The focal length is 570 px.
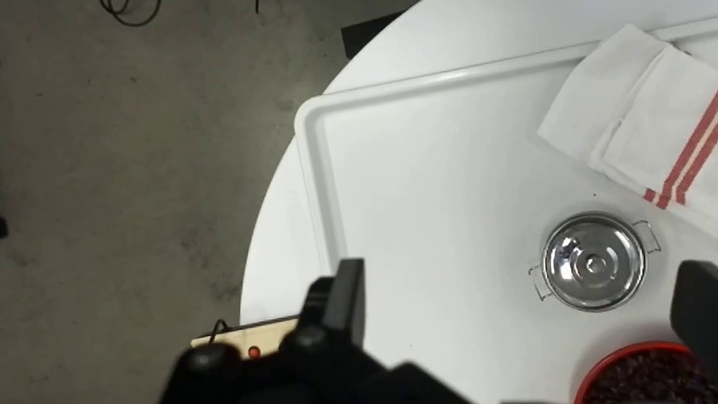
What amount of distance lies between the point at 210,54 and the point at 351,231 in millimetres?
1067

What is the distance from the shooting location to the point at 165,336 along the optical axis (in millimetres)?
1633

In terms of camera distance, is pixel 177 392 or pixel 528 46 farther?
pixel 528 46

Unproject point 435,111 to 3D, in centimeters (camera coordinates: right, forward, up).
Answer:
(8.4, 61.6, 9.9)

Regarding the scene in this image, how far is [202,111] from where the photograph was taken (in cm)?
156.8

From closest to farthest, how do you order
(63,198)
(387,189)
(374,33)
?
1. (387,189)
2. (374,33)
3. (63,198)

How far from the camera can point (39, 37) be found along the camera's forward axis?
1.69 m

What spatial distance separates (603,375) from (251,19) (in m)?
1.27

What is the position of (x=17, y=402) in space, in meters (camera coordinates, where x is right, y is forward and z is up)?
(-1.006, 1.776, -0.595)

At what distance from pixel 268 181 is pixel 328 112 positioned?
0.91 metres

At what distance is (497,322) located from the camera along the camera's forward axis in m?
0.61

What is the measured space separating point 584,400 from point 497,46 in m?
0.38

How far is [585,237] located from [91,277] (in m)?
1.51

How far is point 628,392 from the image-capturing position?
548mm

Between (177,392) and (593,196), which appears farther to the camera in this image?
(593,196)

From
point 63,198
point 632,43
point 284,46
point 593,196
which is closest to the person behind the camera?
point 632,43

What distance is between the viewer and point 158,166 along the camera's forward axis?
1610mm

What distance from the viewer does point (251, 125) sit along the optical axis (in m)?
1.53

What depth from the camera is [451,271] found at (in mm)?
621

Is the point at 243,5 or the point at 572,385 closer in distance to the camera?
the point at 572,385

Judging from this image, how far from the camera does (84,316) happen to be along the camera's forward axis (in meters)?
1.70

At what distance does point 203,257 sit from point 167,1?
687 mm

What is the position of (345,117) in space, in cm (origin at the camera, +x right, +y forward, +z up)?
(-1.4, 64.3, 9.5)
